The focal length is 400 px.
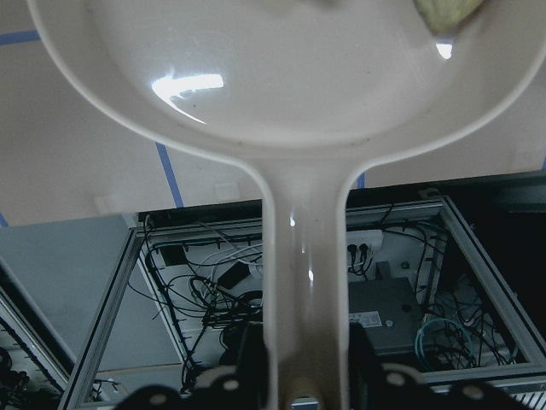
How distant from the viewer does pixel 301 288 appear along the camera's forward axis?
0.148 metres

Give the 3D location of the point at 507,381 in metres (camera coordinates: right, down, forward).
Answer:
(0.493, 0.370, 0.833)

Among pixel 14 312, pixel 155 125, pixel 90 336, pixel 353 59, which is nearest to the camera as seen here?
pixel 155 125

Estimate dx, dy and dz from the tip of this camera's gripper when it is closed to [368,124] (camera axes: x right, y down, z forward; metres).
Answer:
(0.038, -0.102, 0.053)

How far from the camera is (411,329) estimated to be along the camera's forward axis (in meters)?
1.252

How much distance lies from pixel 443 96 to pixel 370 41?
0.157ft

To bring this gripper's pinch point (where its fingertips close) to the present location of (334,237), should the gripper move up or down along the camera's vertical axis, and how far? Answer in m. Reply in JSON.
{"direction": "up", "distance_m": 0.046}

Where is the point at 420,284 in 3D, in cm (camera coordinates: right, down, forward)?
(58.5, 31.2, 158.8)

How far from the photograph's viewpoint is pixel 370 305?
1.354 metres

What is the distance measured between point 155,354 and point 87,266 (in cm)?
58.5

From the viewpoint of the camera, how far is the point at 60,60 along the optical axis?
0.160 metres

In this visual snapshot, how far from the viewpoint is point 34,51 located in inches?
15.52

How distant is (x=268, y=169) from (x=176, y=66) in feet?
0.306

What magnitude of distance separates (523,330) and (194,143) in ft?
3.458

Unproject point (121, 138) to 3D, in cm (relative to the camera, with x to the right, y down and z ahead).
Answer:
(-17.5, -7.7, 45.5)

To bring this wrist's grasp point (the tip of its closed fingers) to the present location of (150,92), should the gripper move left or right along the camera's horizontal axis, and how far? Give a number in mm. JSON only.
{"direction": "left", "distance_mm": 78}

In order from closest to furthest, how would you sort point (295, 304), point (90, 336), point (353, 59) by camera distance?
point (295, 304), point (353, 59), point (90, 336)

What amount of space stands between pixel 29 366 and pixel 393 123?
2082 millimetres

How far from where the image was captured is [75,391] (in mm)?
952

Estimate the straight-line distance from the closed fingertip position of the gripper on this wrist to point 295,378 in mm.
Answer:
22

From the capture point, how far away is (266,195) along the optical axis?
0.152 meters

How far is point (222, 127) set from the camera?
0.706 feet

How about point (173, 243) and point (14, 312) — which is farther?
point (14, 312)

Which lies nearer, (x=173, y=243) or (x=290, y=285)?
(x=290, y=285)

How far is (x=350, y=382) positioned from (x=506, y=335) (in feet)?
3.535

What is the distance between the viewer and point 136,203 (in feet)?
1.667

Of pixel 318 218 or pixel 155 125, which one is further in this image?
pixel 155 125
